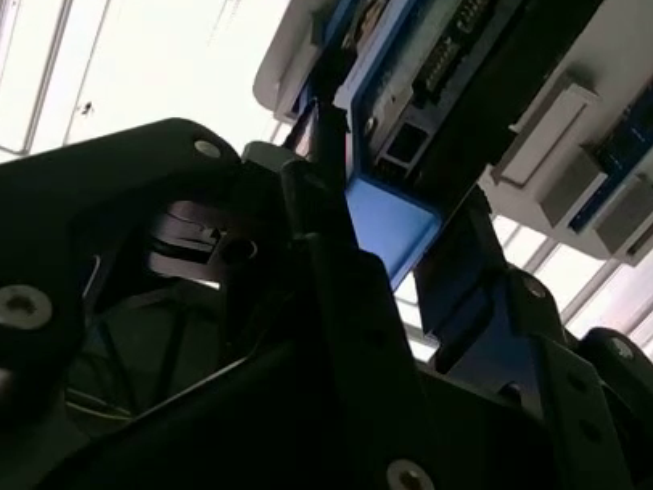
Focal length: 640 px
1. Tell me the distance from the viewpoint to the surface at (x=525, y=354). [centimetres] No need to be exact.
Estimated at 10 centimetres.
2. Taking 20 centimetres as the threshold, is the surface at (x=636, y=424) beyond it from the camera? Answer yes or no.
No
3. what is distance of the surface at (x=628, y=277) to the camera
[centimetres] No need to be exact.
It's 35 centimetres away.
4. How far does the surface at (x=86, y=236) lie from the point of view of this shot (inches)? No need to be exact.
It's roughly 3 inches from the lens.
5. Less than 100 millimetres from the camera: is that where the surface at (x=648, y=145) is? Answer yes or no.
No
